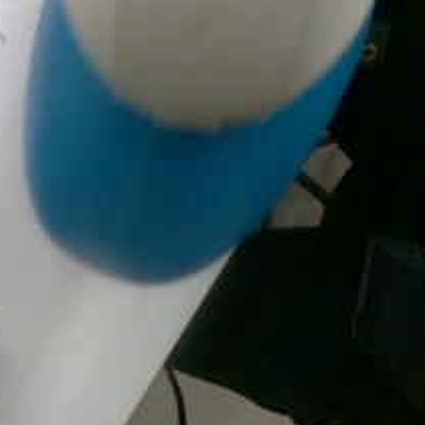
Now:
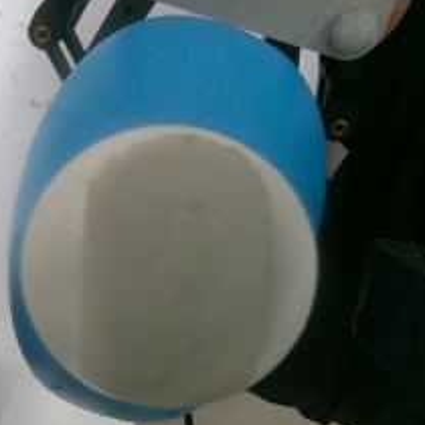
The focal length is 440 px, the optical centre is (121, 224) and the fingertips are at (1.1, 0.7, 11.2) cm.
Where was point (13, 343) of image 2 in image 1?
[11, 330]
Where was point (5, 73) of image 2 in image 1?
[21, 56]
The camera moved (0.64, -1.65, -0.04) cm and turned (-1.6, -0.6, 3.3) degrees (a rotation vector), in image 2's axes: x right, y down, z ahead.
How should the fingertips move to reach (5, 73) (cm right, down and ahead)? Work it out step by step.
Same point in image 1: (21, 56)
Lens distortion: small
Without the rotation = (21, 56) rotated by (1.6, 0.6, -3.3) degrees = (15, 48)
Disparity in y = 48 - 73 = -25 px
Pixels from centre = 48 - 224 = -176 px
Depth = (focal length × move down - pixels from centre × move ahead) / disparity = (440 × (-1.65) - (-176) × (-0.04)) / (-25) = (-726 - 7.04) / (-25) = -733.04 / (-25) = 29.3 cm
Right of the camera = (x - centre x) × depth / focal length = (5 - 121) × 29.3 / 440 = -7.7 cm
Down from the camera = (y - centre y) × depth / focal length = (73 - 224) × 29.3 / 440 = -10.1 cm
Offset = (right, down, depth) - fingertips = (-7.7, -10.1, 29.3) - (1.1, 0.7, 11.2) = (-8.8, -10.8, 18.1) cm
Between the fingers? no
